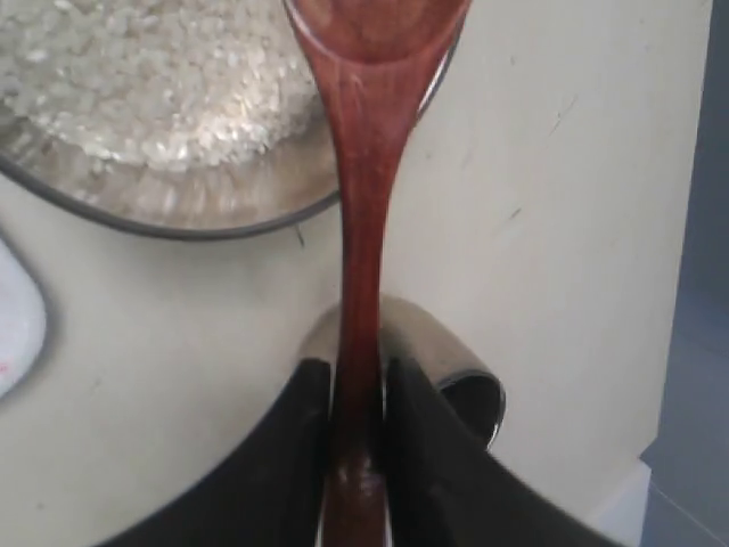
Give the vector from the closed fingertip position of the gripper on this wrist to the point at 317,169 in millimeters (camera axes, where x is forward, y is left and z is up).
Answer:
(43, 13, 55)

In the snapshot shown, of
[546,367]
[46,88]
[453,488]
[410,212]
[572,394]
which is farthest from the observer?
[572,394]

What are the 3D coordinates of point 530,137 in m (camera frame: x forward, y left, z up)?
(0.299, -0.089, 0.060)

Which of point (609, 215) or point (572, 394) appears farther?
point (572, 394)

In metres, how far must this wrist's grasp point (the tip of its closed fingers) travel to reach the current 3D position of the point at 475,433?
0.14

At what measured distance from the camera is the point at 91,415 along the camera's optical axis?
0.22 m

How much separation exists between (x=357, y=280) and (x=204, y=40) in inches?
3.33

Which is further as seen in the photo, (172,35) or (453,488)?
(172,35)

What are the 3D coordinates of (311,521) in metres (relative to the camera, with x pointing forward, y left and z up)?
(0.084, 0.008, -0.040)

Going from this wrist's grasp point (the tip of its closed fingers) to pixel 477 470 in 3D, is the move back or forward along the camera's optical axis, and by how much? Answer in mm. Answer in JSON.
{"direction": "back", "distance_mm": 43}

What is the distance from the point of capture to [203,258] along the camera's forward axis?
0.22 metres

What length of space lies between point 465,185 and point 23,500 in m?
0.23

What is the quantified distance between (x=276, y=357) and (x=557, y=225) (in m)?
0.20

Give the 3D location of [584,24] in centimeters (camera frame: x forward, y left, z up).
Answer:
(28.9, -11.3, 11.5)

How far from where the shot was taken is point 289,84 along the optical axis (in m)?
0.16

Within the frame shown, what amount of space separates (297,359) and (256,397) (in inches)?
1.00

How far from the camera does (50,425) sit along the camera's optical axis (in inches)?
8.28

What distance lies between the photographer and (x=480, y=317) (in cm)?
34.2

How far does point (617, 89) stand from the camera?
326 mm

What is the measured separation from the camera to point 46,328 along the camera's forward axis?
19.5 centimetres

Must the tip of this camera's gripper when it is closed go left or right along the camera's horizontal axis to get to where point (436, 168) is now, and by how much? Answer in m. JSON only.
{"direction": "right", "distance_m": 0.036}

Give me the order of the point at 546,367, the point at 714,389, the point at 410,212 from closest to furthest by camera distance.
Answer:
the point at 410,212 < the point at 546,367 < the point at 714,389

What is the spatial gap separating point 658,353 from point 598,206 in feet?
0.79

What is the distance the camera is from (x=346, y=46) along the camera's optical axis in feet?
0.34

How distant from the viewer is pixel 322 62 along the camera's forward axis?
103 millimetres

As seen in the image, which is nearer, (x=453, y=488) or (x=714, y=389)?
(x=453, y=488)

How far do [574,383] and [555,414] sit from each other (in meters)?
0.03
